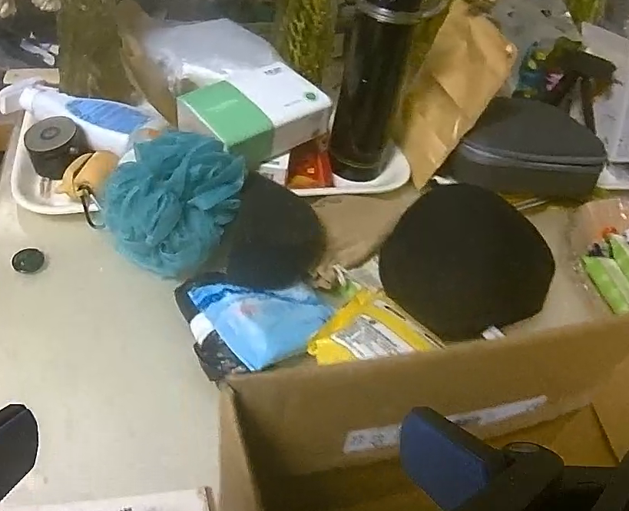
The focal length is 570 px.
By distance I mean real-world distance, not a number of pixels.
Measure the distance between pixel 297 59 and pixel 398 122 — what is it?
13.8 centimetres

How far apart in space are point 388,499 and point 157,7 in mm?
841

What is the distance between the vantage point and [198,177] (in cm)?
43.6

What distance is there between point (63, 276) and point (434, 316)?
31.5 centimetres

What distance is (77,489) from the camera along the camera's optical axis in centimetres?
33.3

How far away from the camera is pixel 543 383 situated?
0.989 ft

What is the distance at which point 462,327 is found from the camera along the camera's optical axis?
43.1cm

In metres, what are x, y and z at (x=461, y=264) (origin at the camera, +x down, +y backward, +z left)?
(0.006, -0.431, -0.114)

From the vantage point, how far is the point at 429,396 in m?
0.272

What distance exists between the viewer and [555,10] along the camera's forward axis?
760 millimetres

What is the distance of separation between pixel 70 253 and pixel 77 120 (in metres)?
0.168

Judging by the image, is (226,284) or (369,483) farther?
(226,284)

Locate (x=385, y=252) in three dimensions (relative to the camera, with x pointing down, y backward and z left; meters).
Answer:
(-0.003, -0.470, -0.059)

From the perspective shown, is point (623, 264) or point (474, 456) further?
point (623, 264)

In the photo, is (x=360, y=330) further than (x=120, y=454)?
Yes

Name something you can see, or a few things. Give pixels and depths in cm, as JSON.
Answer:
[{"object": "open cardboard box", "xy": [610, 360], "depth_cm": 31.8}, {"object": "teal bath pouf", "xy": [176, 203], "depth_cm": 42.9}, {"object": "black triangular cushion", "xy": [468, 260], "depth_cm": 42.9}, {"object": "yellow pack", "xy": [368, 333], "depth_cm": 41.6}, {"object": "black round sponge", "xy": [276, 237], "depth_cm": 43.4}, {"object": "blue soft pack", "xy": [264, 318], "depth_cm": 41.0}]

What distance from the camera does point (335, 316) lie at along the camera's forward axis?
43.8cm

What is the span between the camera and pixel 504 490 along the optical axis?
82 mm
